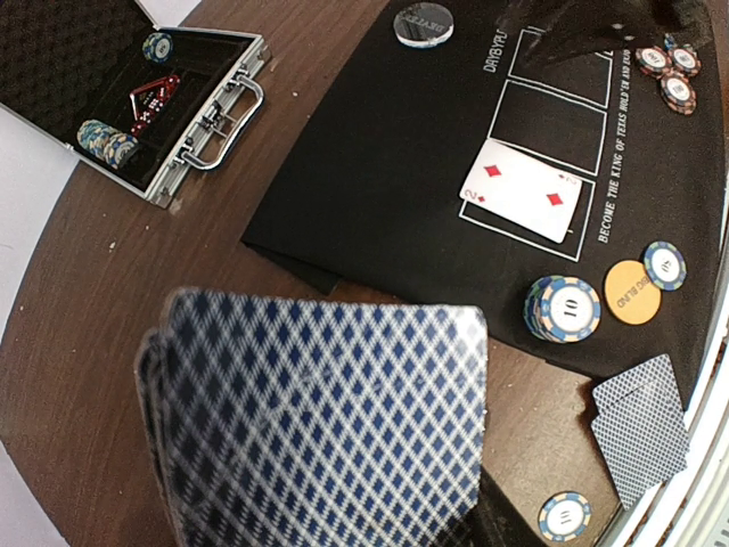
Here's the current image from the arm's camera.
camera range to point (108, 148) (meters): 0.325
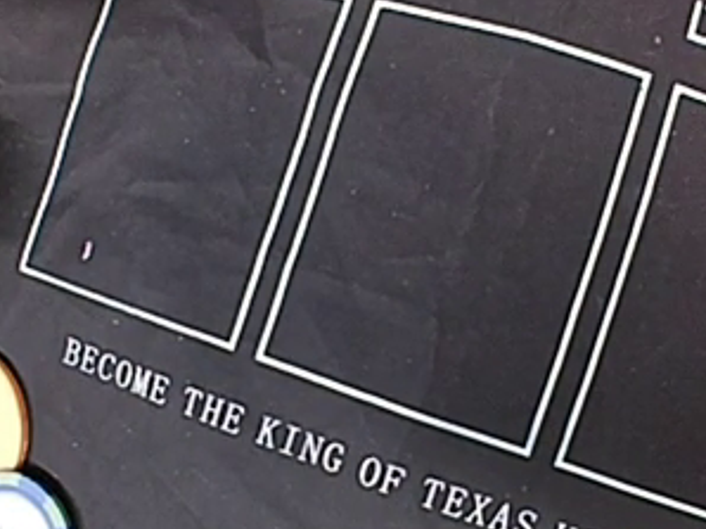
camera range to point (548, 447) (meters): 0.179
